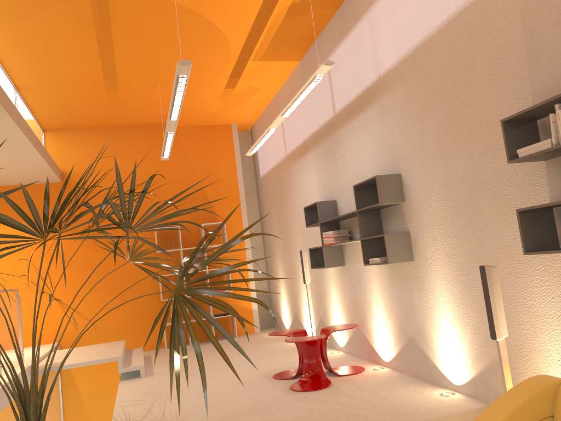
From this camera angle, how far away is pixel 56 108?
725 centimetres

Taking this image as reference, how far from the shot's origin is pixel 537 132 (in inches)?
113

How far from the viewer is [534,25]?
9.34ft

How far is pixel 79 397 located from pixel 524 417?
23.6ft

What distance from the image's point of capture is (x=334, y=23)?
546 cm

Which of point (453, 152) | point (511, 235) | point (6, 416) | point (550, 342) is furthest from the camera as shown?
point (6, 416)

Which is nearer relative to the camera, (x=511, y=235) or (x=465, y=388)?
(x=511, y=235)

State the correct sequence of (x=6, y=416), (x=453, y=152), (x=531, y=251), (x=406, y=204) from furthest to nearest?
1. (x=6, y=416)
2. (x=406, y=204)
3. (x=453, y=152)
4. (x=531, y=251)

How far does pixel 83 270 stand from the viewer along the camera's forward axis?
8.03m

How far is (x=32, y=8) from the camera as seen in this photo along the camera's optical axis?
15.2 feet

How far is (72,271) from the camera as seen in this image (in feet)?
26.2

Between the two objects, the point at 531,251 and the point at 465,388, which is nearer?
the point at 531,251

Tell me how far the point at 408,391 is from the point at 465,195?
1704 mm

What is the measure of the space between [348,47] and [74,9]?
277 centimetres

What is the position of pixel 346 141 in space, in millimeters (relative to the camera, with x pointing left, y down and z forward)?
(-736, -773, 5416)

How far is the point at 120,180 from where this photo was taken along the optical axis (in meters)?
2.47

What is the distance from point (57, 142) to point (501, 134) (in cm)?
725

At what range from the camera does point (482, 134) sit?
131 inches

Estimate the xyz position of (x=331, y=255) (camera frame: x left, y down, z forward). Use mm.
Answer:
(-602, 525, 5710)

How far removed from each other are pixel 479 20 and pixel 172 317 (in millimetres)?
2746

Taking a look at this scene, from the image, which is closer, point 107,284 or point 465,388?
point 465,388

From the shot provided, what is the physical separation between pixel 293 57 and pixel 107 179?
3.96 metres

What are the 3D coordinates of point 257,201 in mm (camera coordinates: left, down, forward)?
(457, -177, 9534)
